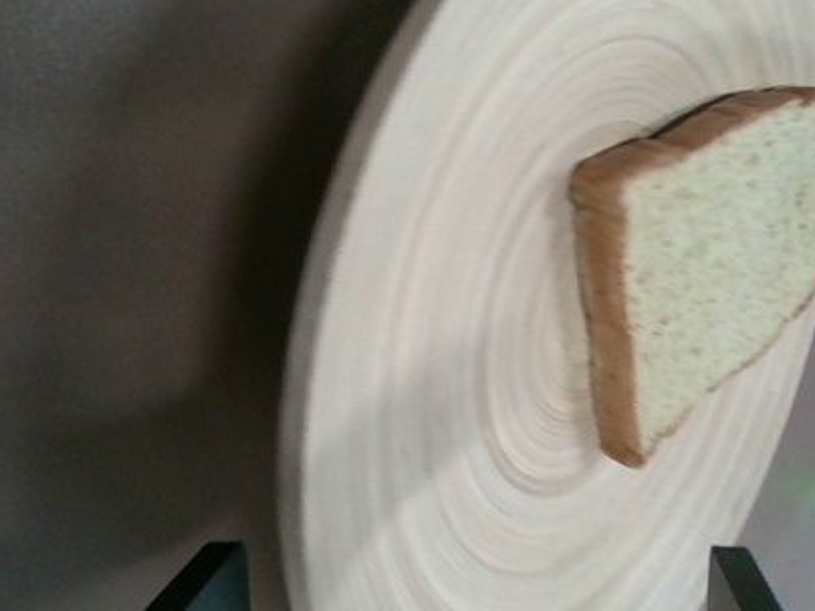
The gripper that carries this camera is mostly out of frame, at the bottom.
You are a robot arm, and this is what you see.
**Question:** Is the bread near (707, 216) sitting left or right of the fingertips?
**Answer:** right

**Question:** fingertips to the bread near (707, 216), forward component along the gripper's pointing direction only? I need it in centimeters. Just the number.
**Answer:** 11.7

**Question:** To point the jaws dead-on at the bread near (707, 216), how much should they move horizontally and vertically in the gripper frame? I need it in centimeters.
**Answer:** 7.3 right, then 8.0 up

